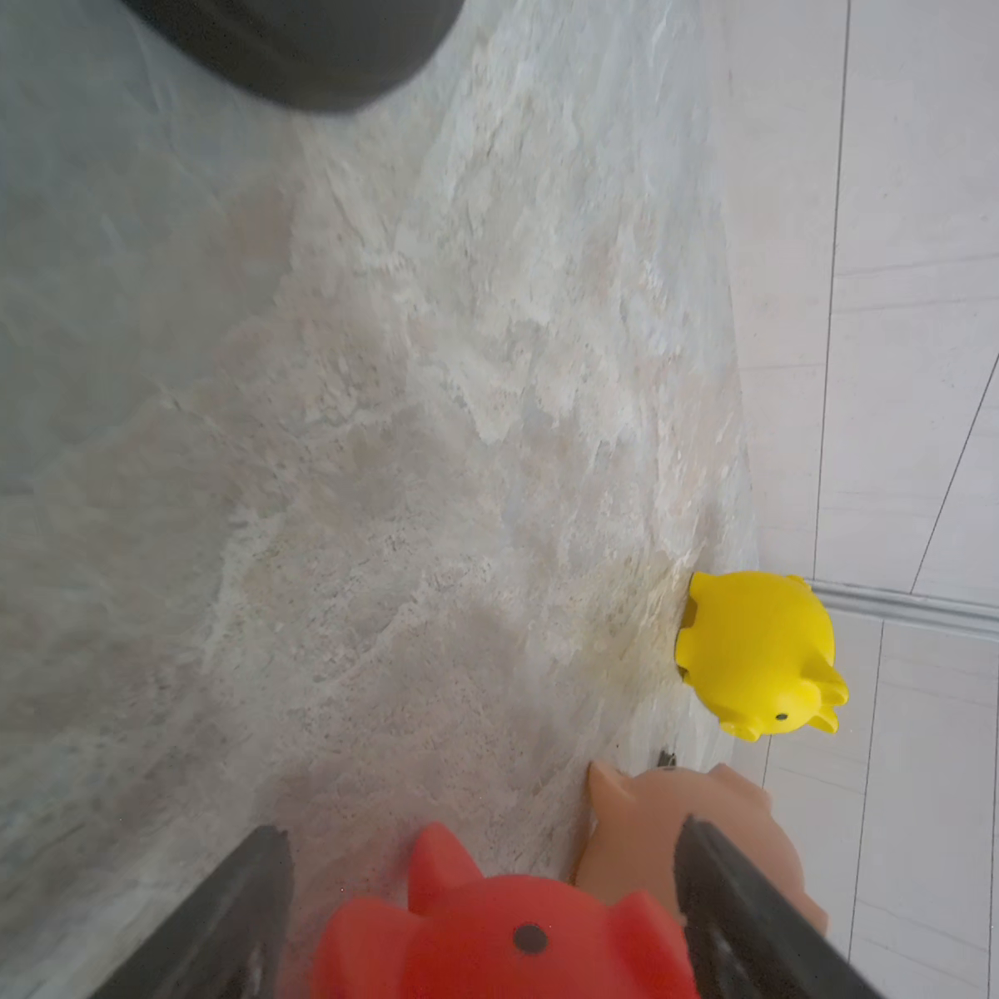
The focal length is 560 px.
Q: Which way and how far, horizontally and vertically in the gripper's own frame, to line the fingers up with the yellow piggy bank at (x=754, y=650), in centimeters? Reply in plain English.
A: Shift 18.5 cm right and 16.0 cm down.
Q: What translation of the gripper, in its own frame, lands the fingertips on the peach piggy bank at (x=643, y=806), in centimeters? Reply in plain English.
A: Move 7.4 cm right, 14.3 cm down and 11.8 cm forward.
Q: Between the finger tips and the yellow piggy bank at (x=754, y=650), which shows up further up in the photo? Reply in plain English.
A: The yellow piggy bank at (x=754, y=650) is further up in the photo.
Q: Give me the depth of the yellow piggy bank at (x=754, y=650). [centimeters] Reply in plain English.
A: I'd estimate 38.8 cm.
